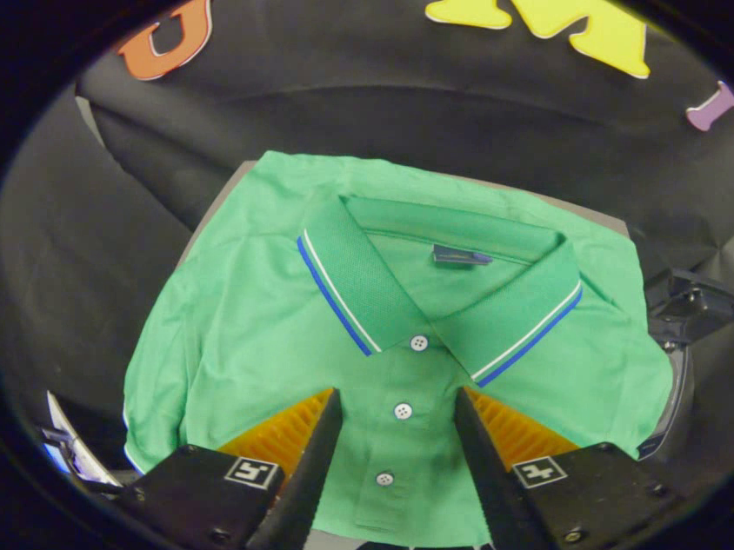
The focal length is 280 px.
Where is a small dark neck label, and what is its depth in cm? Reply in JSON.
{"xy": [461, 256], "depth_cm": 14.7}
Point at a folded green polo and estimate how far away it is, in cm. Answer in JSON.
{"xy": [255, 319], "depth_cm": 13.6}
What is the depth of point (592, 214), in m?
0.175
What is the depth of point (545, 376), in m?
0.126
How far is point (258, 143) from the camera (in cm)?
47.9
